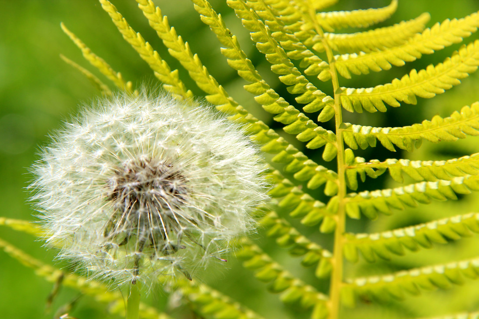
Determine the physical width of the white dandelion puff. [cm] Format: JSON
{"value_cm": 4.5}

Along the viewing direction, how far away is the white dandelion puff, in cm? Format: JSON
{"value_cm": 10.4}

